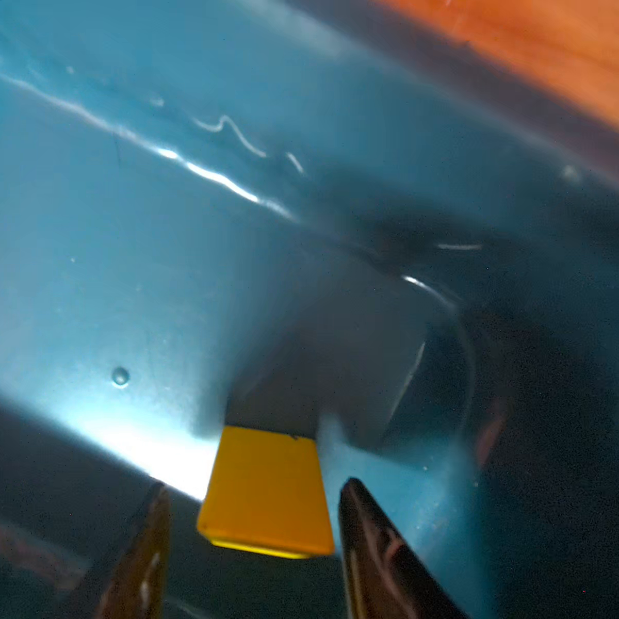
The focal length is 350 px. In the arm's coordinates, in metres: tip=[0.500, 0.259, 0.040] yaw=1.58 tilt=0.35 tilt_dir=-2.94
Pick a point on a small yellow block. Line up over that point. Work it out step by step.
Small yellow block: at (262, 512)
Going straight down, the gripper lands at: (260, 501)
Gap right in the picture ≈ 0.001 m
Gap up in the picture ≈ 0.002 m
Picture right, in the arm's axes = (cos(yaw), sin(yaw)) = (cos(1.58), sin(1.58)) = (-0.009, 1.000)
Picture up, in the arm's axes = (-sin(yaw), cos(yaw)) = (-1.000, -0.009)
Move = gap right × picture right + gap up × picture up = 0.001 × (-0.009, 1.000) + 0.002 × (-1.000, -0.009) = (-0.002, 0.001) m
New position = tip + move = (0.500, 0.259) + (-0.002, 0.001) = (0.498, 0.260) m
Length of the move = √((-0.002)² + 0.001²) = 0.002 m
Lined up before moving (within 0.02 m)? 0.002 < 0.02, so yes
